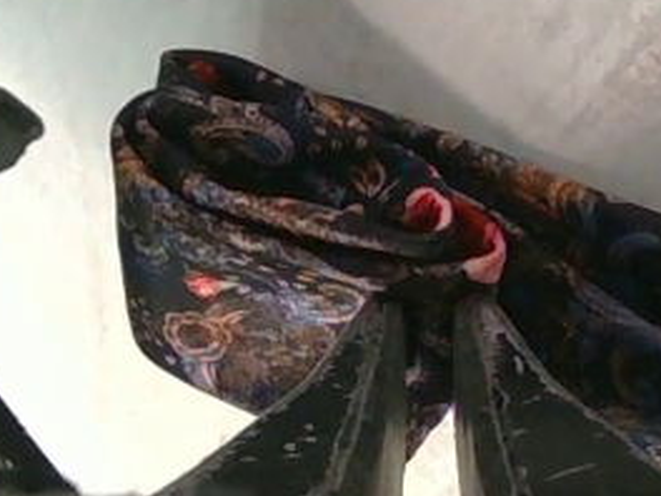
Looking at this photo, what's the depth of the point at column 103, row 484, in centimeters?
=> Roughly 26.5 cm from the viewpoint.
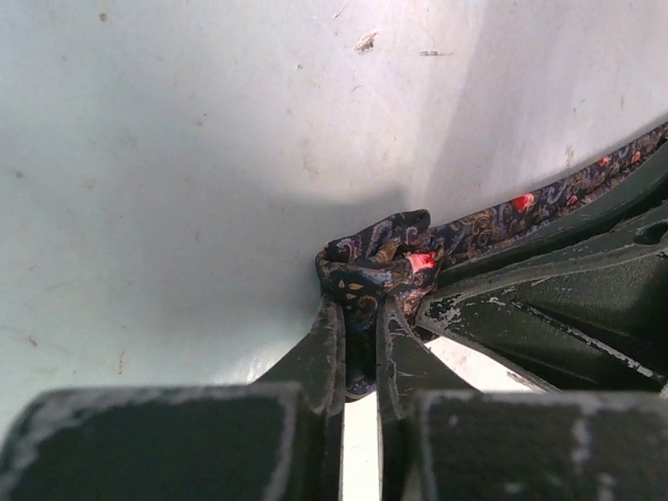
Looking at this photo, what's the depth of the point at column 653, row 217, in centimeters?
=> Roughly 12.1 cm from the viewpoint.
